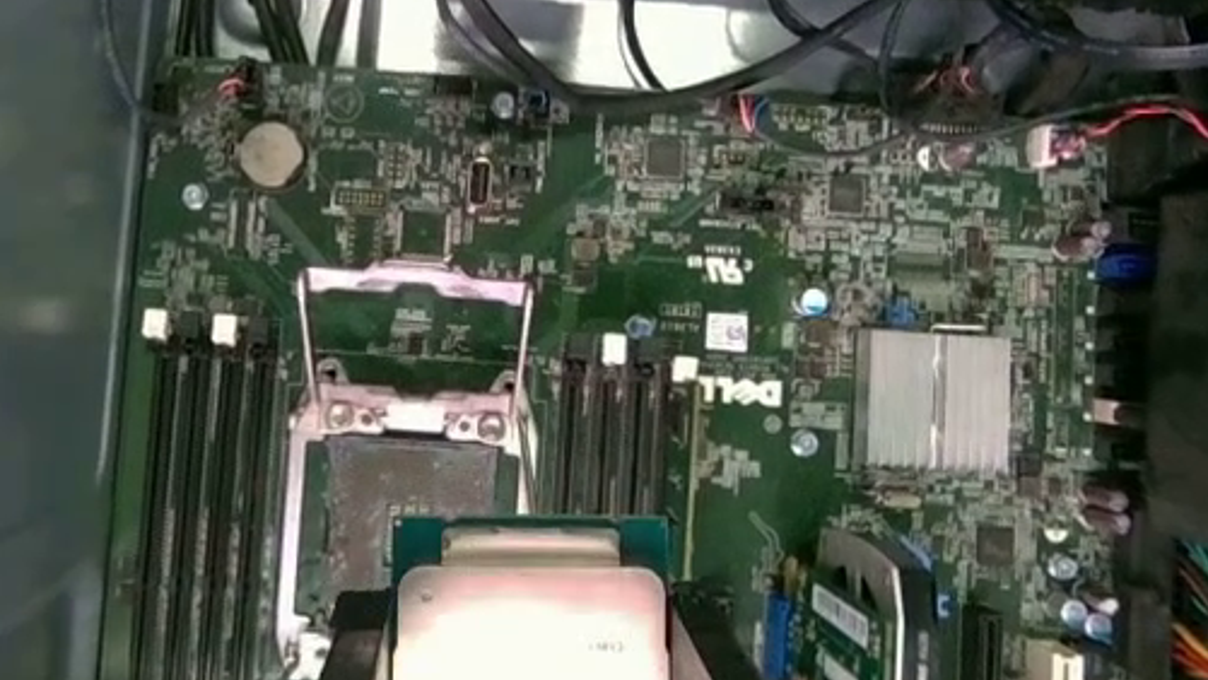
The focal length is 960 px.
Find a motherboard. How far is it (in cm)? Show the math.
Location: (558, 266)
Edge pixels: (122, 392), (1088, 430)
Size in the image = sqrt((1088 - 122)^2 + (430 - 392)^2) = 967 px
True size: about 30.0 cm
Depth = focal length * true size / size in the image = 960 * 30.0 / 967 = 29.8 cm
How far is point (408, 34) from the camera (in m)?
0.32
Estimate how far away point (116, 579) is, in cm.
28.9
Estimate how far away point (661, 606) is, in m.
0.15
